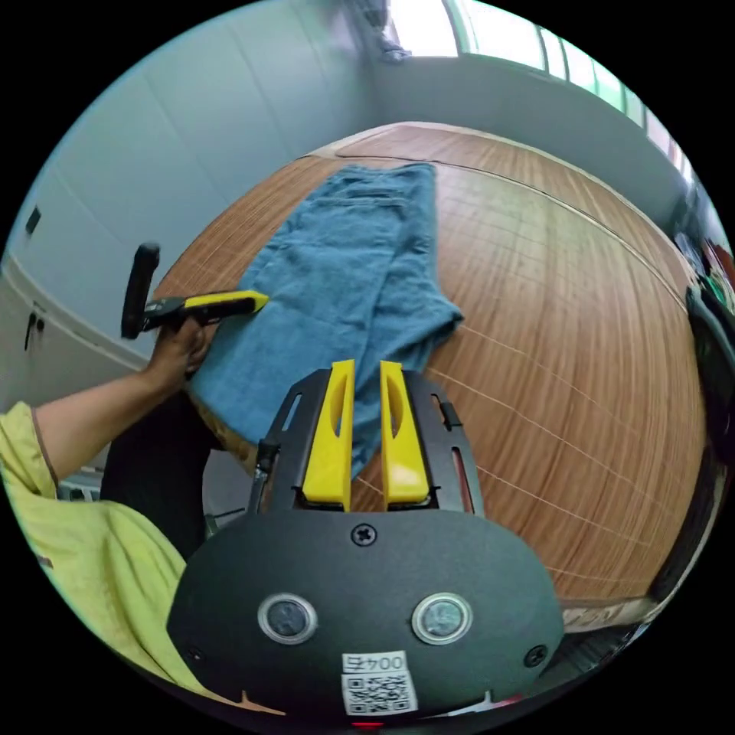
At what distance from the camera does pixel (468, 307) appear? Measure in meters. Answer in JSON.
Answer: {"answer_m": 0.264}
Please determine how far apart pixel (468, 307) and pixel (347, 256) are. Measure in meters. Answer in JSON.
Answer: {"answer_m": 0.204}
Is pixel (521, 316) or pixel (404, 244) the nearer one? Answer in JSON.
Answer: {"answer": "pixel (521, 316)"}
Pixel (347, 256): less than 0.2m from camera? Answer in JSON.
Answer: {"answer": false}
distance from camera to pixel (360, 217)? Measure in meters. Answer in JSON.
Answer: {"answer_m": 0.346}
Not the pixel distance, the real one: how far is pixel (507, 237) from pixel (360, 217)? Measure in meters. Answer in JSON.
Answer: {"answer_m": 0.282}
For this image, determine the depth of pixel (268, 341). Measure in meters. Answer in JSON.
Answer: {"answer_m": 0.289}
